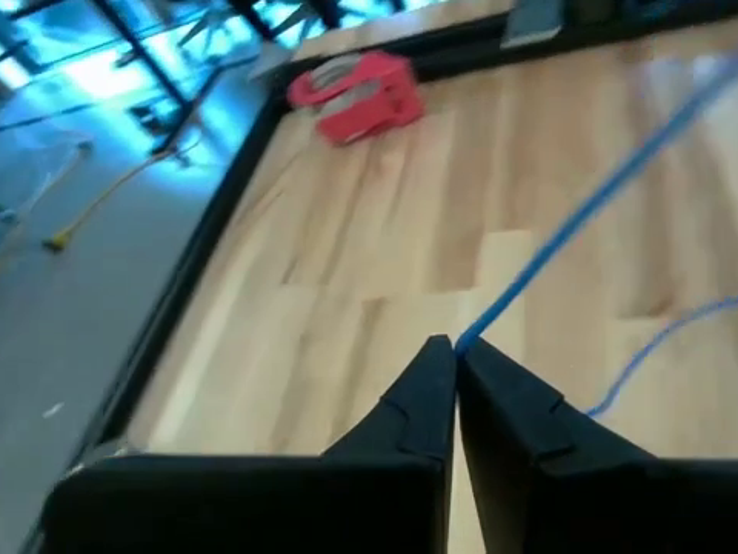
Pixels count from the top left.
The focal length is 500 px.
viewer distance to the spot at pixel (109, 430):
16 inches
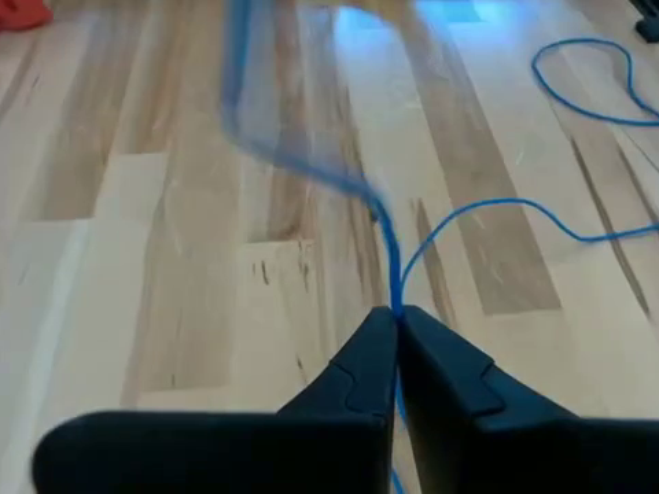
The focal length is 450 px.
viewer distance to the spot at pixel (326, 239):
10 inches
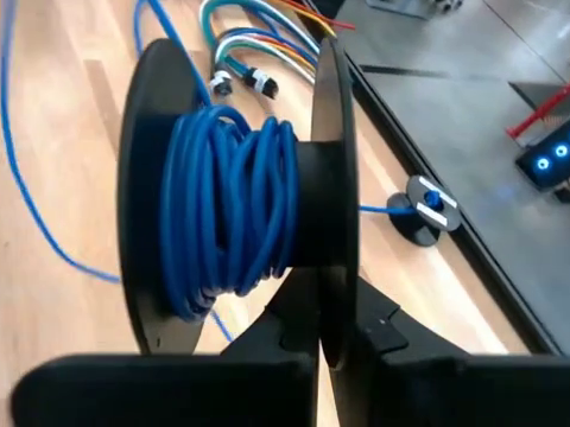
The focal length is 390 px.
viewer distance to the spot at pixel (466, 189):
80 inches
